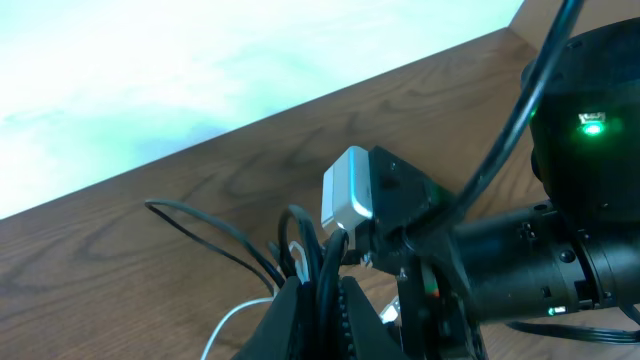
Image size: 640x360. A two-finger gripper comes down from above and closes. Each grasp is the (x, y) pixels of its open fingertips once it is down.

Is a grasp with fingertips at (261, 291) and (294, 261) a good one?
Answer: No

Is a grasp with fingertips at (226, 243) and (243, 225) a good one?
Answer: Yes

